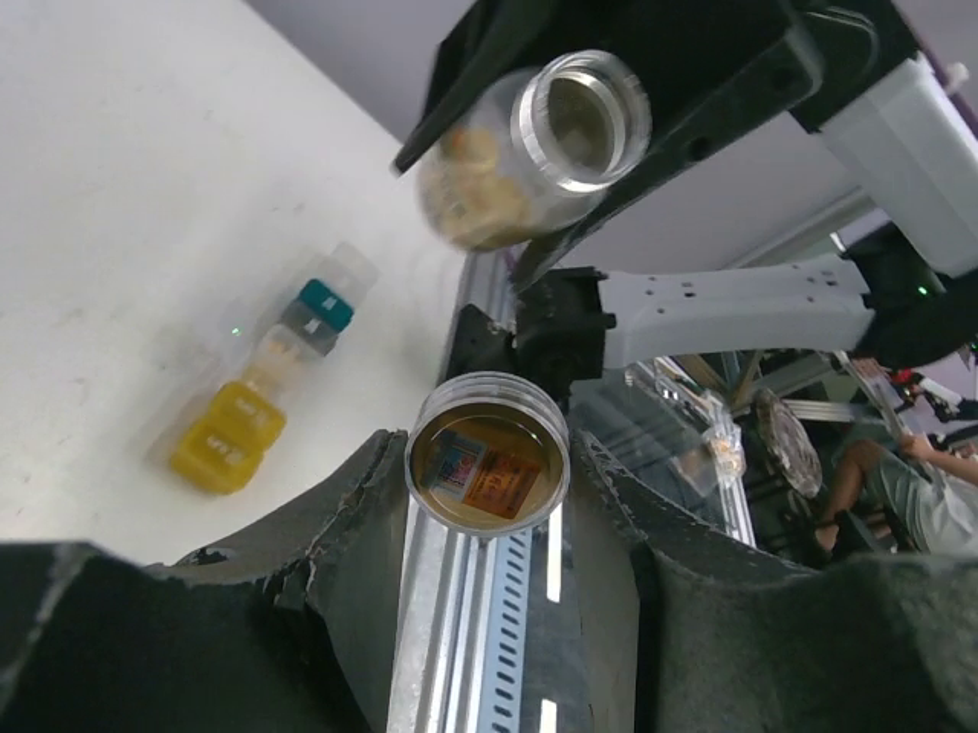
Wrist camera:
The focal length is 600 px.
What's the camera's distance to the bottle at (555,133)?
Maybe 163mm.
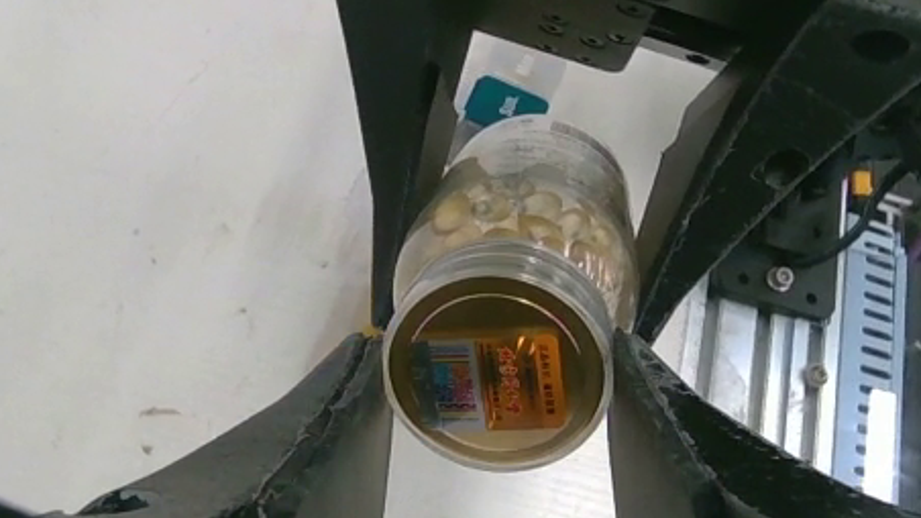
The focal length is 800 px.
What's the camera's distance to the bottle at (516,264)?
Maybe 134mm.
